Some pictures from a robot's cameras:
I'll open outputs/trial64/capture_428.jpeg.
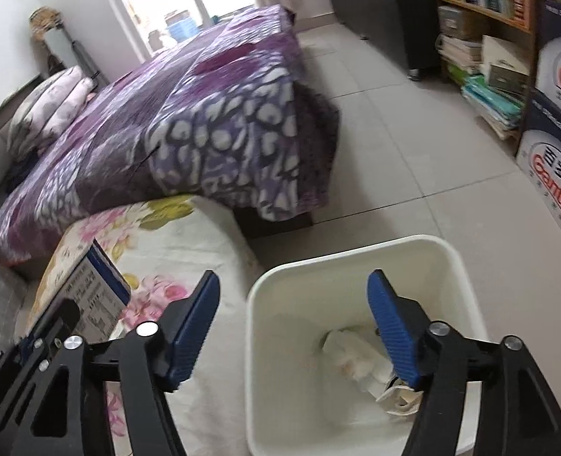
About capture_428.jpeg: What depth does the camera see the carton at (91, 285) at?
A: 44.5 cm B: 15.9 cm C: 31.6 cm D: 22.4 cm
B
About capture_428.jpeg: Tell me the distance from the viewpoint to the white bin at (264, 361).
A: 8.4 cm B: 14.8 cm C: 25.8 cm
C
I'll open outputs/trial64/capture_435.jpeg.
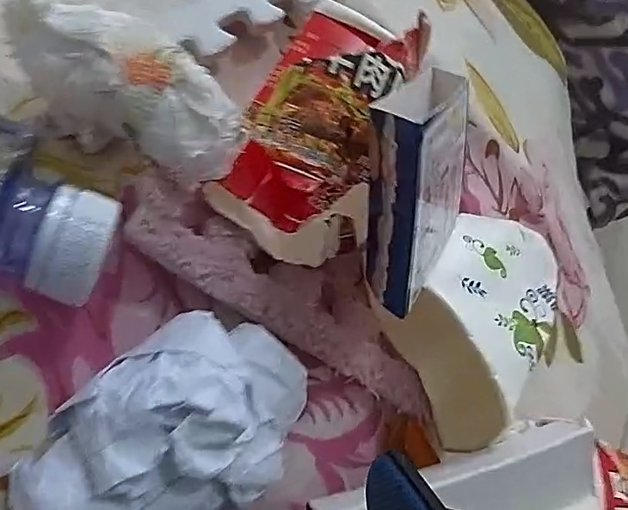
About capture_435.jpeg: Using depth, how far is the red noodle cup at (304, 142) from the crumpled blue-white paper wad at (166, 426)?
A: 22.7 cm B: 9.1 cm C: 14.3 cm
B
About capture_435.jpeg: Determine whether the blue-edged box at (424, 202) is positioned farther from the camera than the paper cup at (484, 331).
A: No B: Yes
A
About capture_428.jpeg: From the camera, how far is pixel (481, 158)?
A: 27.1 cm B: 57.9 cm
B
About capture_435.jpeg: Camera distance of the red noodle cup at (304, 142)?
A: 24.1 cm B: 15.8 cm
B
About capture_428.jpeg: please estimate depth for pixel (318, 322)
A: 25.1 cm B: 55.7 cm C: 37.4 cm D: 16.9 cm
C
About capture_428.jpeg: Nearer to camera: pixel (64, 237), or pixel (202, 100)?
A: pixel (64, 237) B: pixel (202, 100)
B
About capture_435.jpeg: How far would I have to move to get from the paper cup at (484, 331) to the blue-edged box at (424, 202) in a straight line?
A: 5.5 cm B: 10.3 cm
A
